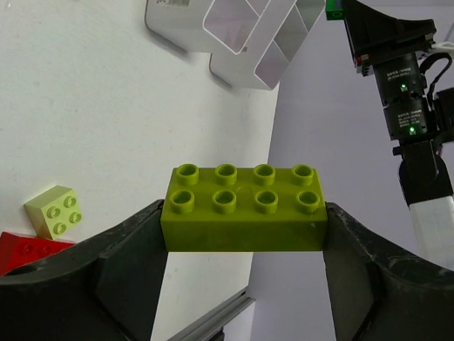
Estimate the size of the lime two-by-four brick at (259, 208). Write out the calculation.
Real size ≈ 6.2 cm
Opposite edges: (163, 208), (325, 208)
Apparent size = 325 - 163 = 162 px
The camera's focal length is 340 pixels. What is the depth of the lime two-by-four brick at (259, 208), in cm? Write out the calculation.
Distance = focal length · real size / apparent size = 340 · 6.2 / 162 = 13.0 cm
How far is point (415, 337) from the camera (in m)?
0.060
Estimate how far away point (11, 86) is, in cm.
24.4
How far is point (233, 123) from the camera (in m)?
0.604
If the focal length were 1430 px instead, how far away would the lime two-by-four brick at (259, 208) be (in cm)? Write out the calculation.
Distance = focal length · real size / apparent size = 1430 · 6.2 / 162 = 54.7 cm
